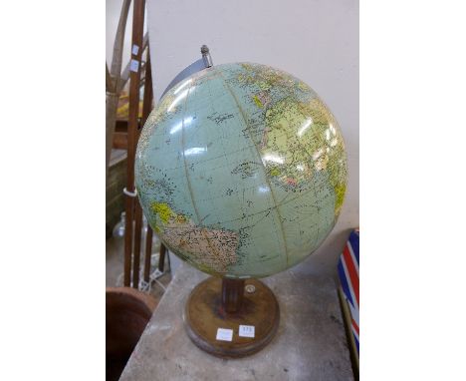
From where the picture was taken, the turned wooden stem is about 780 millimetres away.
The depth offset of the wooden globe stand at (231, 315) relative to the terrestrial globe at (241, 171) is 256 millimetres.
Relative to the surface at (281, 247), the surface at (310, 62) is further back by 235 millimetres.
